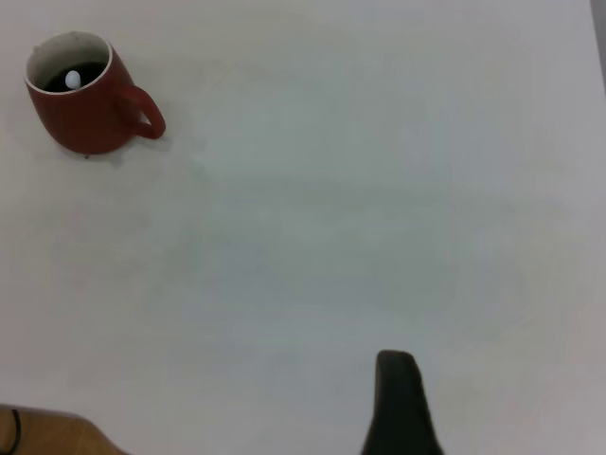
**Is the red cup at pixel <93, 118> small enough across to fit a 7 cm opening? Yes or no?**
no

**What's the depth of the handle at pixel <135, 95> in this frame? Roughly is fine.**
~53 cm

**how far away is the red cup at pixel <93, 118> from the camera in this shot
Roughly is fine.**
~54 cm

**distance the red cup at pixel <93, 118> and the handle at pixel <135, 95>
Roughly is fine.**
~5 cm

